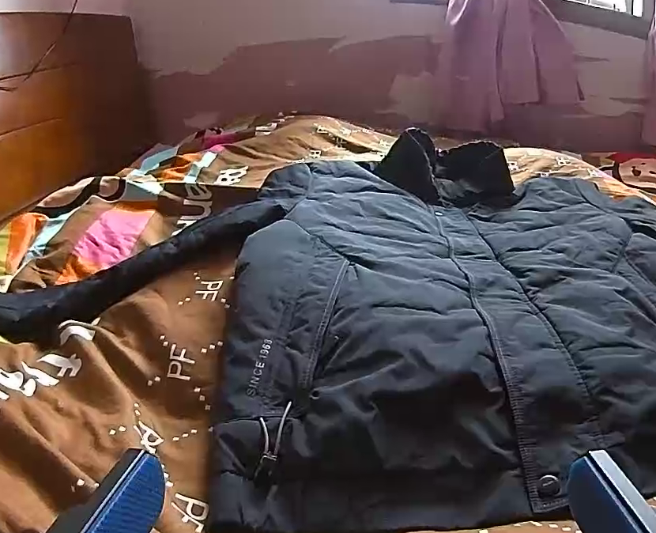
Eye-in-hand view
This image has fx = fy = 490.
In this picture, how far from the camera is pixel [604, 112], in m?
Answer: approximately 1.402 m
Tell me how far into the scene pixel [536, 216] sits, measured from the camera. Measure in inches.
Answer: approximately 26.1 in
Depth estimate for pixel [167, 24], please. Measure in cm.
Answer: approximately 150.1 cm
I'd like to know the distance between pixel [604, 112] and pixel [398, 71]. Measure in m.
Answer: approximately 0.710 m
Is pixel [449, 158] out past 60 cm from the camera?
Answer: yes
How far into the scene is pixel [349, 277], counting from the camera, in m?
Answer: approximately 0.453 m
